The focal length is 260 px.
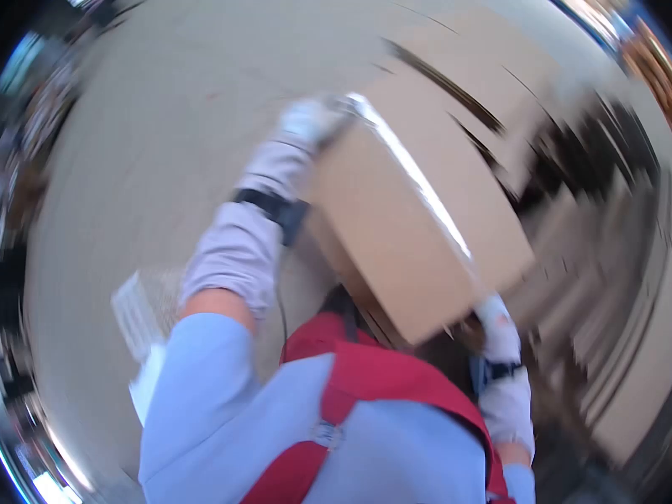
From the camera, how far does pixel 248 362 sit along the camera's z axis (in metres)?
0.19

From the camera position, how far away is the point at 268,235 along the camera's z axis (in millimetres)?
310

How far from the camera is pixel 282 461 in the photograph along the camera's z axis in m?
0.12

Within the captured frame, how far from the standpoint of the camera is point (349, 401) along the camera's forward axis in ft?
0.63

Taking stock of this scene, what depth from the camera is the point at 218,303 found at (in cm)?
23.3

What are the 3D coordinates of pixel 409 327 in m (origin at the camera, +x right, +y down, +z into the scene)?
(0.115, 0.118, 0.382)

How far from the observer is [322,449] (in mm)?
141

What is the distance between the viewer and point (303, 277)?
3.871ft

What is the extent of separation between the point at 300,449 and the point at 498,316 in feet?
1.31

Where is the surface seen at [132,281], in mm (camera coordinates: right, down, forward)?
(-915, 114, 884)

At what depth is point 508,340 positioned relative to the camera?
354 millimetres

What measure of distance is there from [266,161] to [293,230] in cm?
10.4

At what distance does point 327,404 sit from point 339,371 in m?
0.05

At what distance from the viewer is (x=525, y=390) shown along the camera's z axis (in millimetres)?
289

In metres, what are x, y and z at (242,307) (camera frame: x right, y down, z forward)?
(-0.096, 0.055, 0.249)
